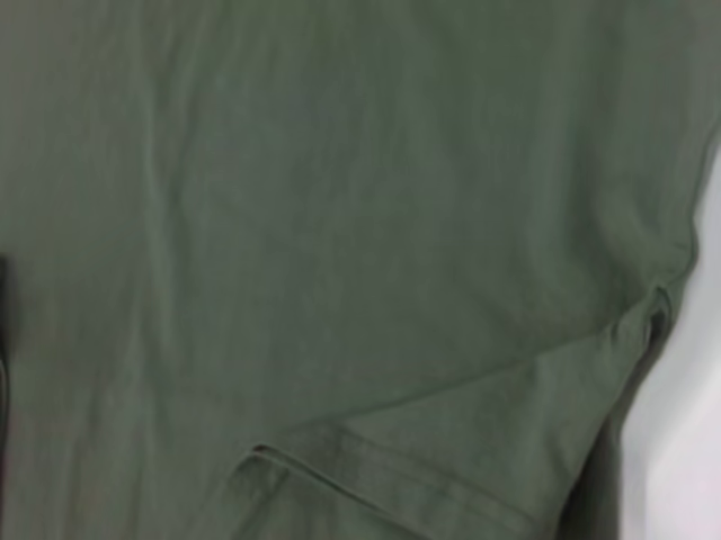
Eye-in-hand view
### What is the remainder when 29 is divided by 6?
The remainder is 5.

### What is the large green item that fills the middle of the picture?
A green shirt

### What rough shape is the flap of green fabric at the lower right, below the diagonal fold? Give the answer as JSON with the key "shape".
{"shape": "triangle"}

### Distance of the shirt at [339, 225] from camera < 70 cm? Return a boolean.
True

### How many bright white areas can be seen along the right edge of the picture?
Just one

